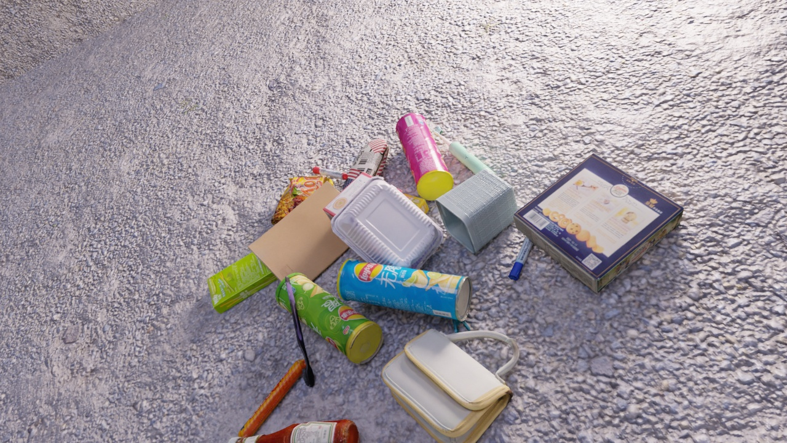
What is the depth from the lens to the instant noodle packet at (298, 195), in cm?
120.8
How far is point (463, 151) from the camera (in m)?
1.115
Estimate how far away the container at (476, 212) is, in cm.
97.6
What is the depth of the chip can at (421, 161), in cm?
113.7
